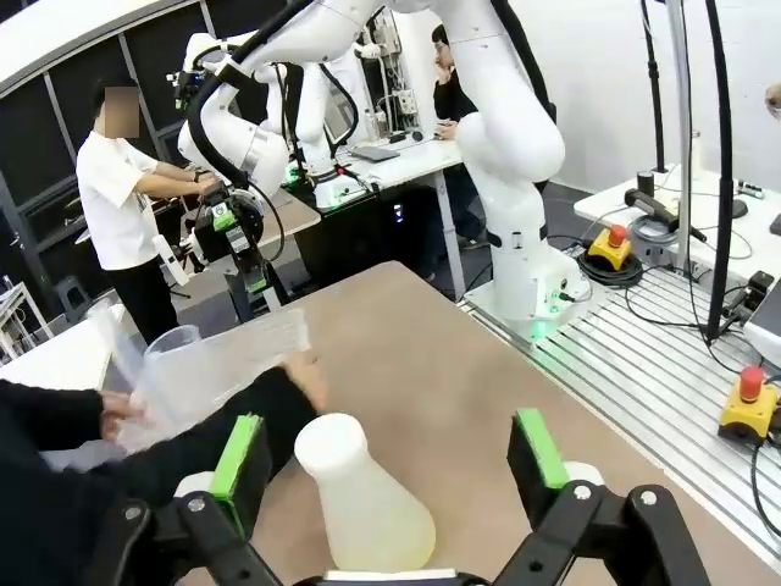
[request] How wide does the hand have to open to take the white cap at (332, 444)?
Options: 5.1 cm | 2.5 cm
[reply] 5.1 cm
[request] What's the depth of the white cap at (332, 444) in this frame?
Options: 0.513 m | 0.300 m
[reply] 0.300 m
